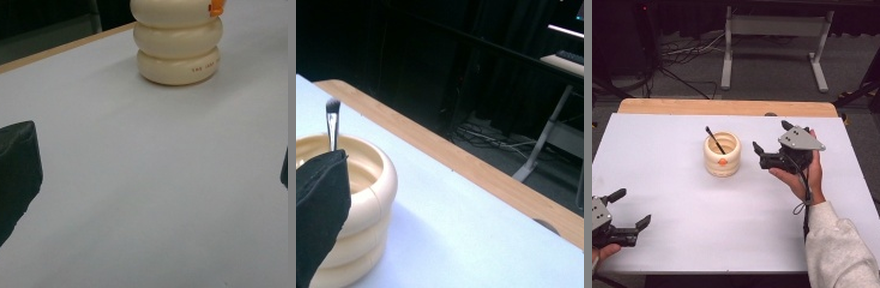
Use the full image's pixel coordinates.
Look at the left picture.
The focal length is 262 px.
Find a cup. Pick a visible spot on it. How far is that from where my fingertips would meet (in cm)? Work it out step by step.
Where the fingertips would meet: pixel (166, 148), depth ≈ 11.2 cm
Cup: pixel (178, 46), depth ≈ 27.7 cm
Forward = object depth - fingertip depth = 27.7 - 11.2 = 16.5 cm
Right of the fingertips ≈ 2.8 cm
Down from the fingertips ≈ -10.6 cm
Total distance = √(forward² + right² + down²) = √(16.5² + 2.8² + (-10.6)²) = 19.8 cm
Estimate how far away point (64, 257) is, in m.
0.16
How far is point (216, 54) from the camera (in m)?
0.30
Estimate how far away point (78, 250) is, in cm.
15.9
